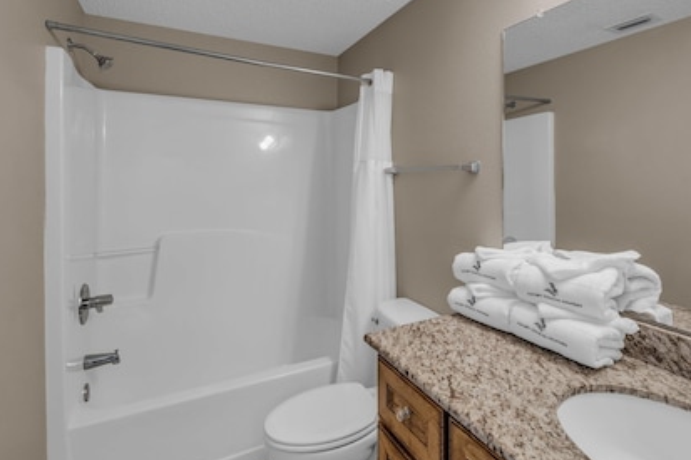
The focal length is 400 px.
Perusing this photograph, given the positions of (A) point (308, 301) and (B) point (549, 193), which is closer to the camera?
(B) point (549, 193)

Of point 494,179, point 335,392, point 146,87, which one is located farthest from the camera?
point 146,87

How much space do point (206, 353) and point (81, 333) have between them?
28.1 inches

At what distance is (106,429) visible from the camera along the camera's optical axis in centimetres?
182

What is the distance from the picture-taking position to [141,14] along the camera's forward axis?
214 centimetres

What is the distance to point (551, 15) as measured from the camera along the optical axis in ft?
3.80

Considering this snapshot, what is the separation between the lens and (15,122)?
4.22 feet

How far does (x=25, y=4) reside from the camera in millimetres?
1336

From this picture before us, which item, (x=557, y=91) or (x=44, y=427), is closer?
(x=557, y=91)

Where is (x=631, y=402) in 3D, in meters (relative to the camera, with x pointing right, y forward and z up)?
(0.64, 0.88, -0.38)

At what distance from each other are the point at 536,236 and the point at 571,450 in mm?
734

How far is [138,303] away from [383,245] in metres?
1.38

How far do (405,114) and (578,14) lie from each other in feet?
3.15

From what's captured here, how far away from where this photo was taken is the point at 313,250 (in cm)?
273

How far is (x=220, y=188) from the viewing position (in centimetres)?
248

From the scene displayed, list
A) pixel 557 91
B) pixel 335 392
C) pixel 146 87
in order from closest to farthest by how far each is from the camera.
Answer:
pixel 557 91 → pixel 335 392 → pixel 146 87

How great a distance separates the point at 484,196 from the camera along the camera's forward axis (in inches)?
59.9

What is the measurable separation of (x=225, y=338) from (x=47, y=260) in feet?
3.73

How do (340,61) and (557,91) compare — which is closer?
(557,91)

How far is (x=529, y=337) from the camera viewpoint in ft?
3.64

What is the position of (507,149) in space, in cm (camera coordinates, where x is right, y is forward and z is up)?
(60, 137, 30)

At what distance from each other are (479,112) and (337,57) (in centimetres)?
159

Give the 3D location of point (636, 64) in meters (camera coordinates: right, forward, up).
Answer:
(0.79, 0.96, 0.45)
